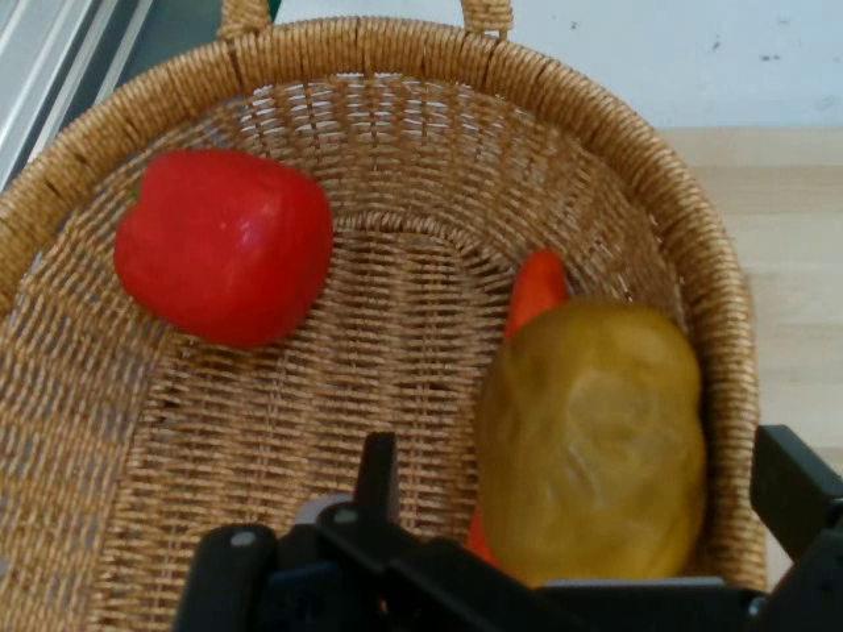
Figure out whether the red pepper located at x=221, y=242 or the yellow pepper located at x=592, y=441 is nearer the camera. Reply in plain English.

Comparing the yellow pepper located at x=592, y=441 with the red pepper located at x=221, y=242, the nearer to the camera is the yellow pepper.

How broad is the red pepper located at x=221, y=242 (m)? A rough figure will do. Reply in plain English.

For the red pepper located at x=221, y=242, the width is 0.07 metres.

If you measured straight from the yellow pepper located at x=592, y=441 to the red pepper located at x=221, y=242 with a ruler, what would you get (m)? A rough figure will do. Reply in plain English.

The yellow pepper located at x=592, y=441 and the red pepper located at x=221, y=242 sit about 0.14 metres from each other.

